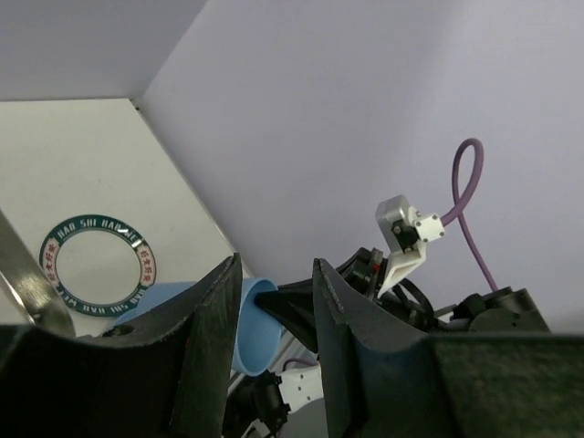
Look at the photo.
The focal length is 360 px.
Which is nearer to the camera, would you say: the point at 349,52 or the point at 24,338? The point at 24,338
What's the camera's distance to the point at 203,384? Approximately 3.5 inches
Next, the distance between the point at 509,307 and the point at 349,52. Approximately 22.2 inches
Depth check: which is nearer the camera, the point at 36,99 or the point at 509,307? The point at 509,307
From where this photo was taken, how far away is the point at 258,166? Approximately 34.2 inches
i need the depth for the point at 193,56 Approximately 33.5 inches
